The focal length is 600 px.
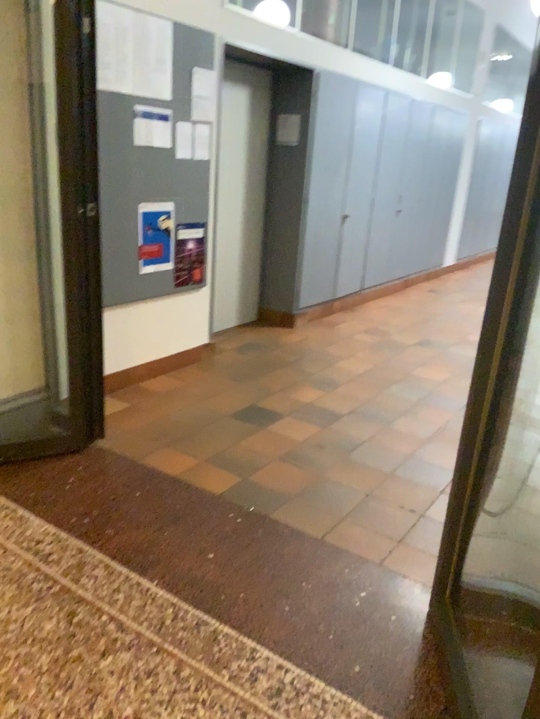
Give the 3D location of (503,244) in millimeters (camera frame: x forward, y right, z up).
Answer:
(1608, 631, 289)

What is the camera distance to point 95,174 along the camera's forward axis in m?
2.89

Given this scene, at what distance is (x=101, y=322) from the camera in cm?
356

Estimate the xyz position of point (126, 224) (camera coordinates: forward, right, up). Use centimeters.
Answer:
(352, -84, 75)

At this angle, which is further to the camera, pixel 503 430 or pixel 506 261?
pixel 503 430

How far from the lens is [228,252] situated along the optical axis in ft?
16.3

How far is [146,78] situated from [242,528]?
2.52m

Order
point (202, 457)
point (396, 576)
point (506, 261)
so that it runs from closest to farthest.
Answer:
point (506, 261) → point (396, 576) → point (202, 457)

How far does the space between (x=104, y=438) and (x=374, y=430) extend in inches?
58.7

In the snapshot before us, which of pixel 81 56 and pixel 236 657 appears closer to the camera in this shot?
pixel 236 657

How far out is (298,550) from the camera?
2.30 m

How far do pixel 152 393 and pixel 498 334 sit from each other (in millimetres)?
2482

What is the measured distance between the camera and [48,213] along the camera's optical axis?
272cm

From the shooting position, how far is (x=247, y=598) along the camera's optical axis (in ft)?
6.67

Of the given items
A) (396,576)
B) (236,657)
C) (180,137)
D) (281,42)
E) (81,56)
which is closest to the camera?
(236,657)

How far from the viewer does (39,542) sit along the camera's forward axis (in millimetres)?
2238

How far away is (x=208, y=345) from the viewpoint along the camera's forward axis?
15.3 ft

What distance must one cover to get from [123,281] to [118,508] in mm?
1590

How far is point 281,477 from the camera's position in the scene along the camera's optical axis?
284 cm

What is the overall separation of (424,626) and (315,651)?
1.20 ft

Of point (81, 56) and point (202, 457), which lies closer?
point (81, 56)

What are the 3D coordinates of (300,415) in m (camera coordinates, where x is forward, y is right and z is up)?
(3.56, 0.19, -0.38)

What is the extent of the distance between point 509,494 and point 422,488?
15.7 inches
